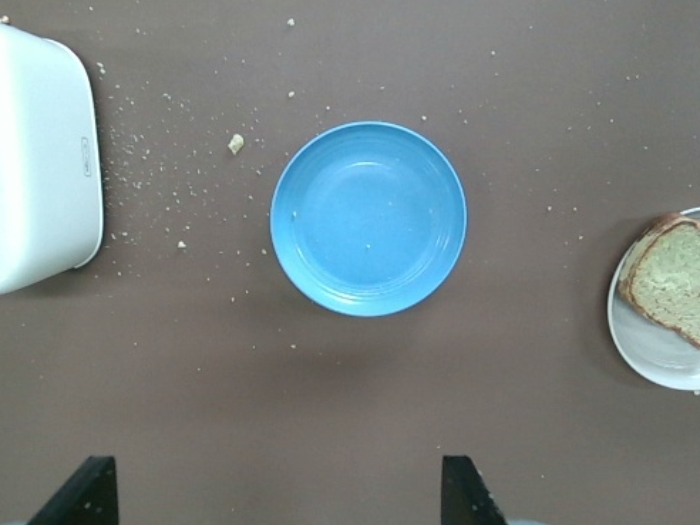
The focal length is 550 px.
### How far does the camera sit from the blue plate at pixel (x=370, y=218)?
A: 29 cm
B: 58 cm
B

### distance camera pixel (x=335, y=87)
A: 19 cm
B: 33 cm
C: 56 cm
C

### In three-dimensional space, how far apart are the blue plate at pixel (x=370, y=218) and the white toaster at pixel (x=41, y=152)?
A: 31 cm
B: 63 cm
A

